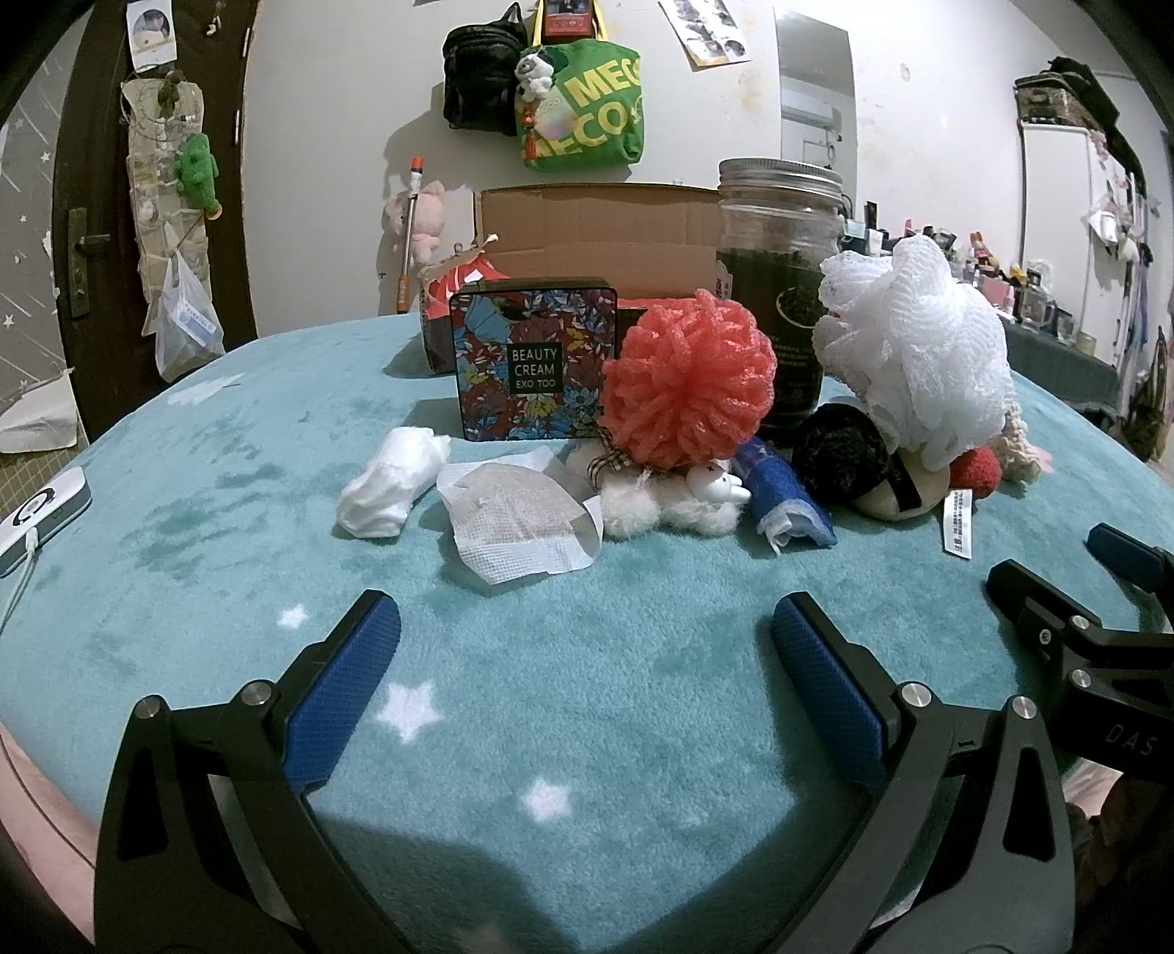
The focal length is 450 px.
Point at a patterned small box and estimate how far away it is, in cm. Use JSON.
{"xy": [532, 346], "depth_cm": 18.0}
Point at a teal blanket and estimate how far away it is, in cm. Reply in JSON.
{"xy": [588, 759], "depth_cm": 7.7}
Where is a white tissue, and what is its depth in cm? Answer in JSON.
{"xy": [409, 459], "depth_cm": 14.8}
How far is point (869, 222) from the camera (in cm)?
111.7
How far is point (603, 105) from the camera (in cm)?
85.4
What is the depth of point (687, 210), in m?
0.450
